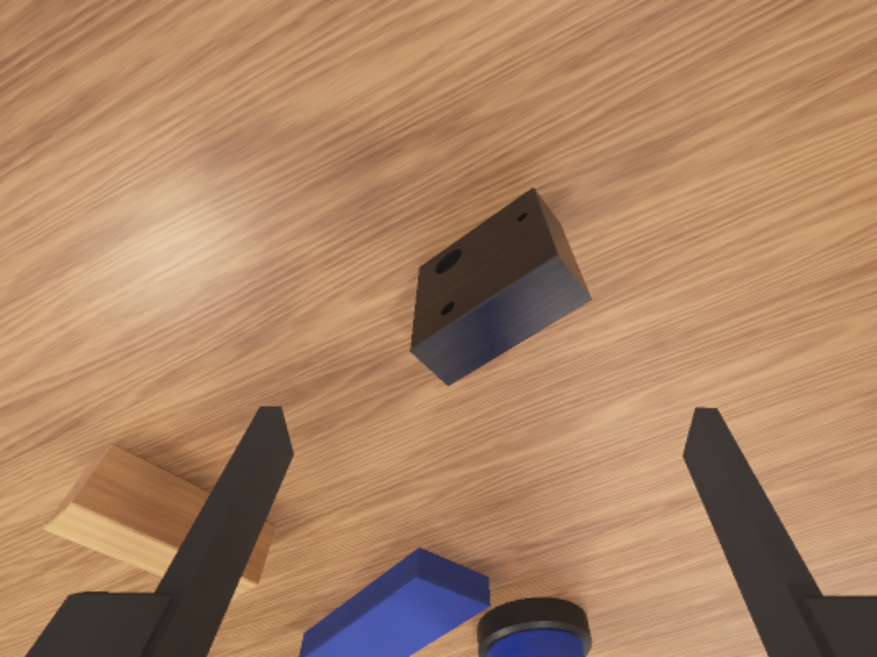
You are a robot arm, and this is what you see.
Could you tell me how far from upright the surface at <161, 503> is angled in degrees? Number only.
0
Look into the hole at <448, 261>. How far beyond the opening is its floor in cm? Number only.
0.3
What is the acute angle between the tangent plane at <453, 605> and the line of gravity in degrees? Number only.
90
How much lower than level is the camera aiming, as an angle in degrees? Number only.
53
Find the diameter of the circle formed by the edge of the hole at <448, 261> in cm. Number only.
1.4
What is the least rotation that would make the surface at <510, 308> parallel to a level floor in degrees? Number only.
0
